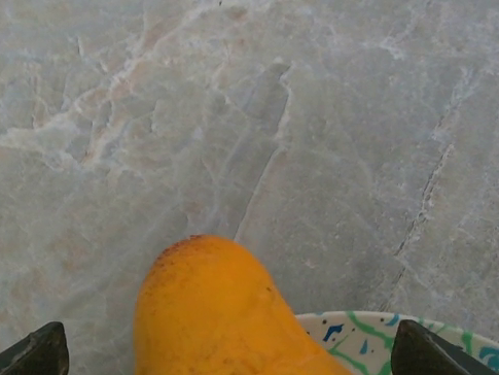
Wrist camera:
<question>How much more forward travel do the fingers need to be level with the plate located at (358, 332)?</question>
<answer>about 2.6 cm</answer>
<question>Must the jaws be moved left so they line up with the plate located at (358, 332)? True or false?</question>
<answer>false</answer>
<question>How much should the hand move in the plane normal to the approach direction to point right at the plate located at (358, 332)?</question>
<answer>4.1 cm to the right / 2.2 cm down</answer>
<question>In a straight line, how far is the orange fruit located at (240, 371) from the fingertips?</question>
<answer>about 2.2 cm</answer>
